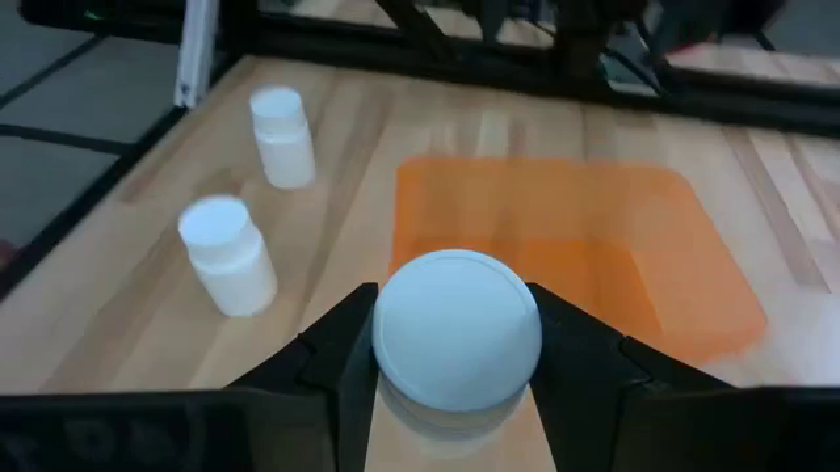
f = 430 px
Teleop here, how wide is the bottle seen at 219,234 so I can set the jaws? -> 3.8 cm or so.
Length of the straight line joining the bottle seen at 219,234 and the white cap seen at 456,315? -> About 17.3 cm, straight-line.
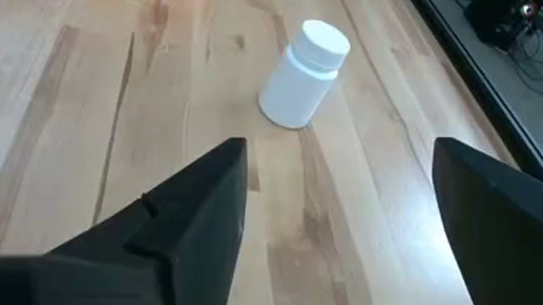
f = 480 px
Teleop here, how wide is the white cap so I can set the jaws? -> 3.3 cm or so.
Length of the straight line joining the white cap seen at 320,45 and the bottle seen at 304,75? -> About 2.4 cm, straight-line.
